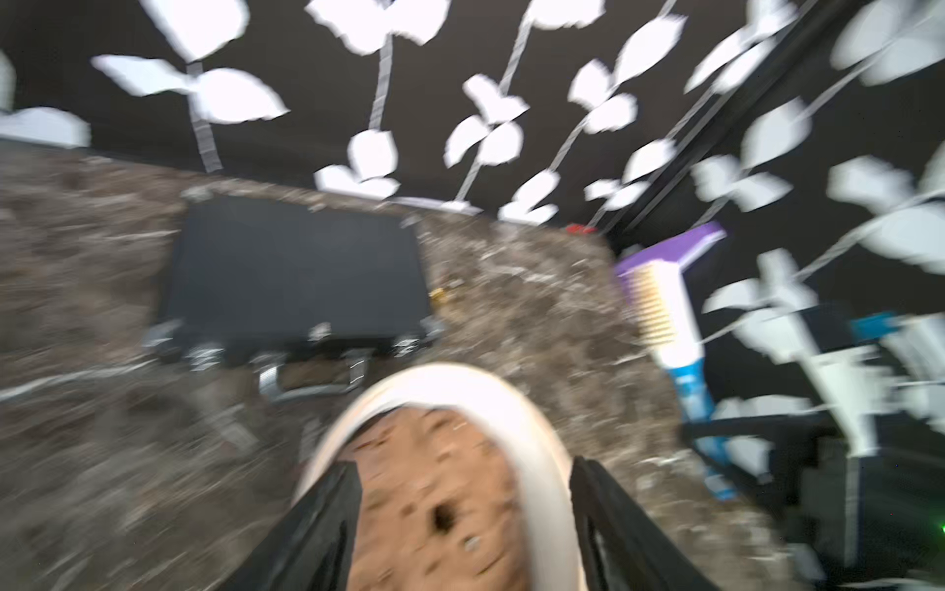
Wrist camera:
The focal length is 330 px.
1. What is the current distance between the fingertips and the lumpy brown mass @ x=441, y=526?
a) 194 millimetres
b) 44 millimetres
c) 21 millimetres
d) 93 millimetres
a
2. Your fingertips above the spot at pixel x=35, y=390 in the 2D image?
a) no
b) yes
a
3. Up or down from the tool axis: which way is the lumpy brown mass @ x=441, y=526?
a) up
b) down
b
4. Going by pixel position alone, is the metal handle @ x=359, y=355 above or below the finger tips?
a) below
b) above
b
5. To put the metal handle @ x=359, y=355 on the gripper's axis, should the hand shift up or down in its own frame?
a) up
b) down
b
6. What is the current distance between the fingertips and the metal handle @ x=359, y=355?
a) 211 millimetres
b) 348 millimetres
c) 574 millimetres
b
